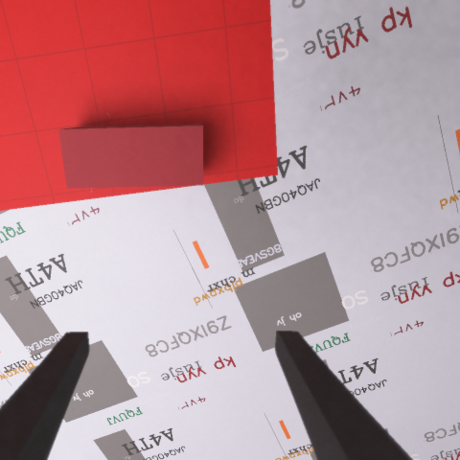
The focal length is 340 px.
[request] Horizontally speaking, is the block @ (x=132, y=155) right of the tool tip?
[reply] nope
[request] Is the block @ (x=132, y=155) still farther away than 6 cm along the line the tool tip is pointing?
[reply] yep
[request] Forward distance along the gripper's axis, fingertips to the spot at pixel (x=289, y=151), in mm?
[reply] around 137 mm
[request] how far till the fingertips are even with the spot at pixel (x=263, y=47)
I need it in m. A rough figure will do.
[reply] around 0.13 m
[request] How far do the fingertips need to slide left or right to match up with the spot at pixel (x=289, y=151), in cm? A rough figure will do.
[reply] 7 cm to the right
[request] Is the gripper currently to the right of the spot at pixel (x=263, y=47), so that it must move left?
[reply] nope
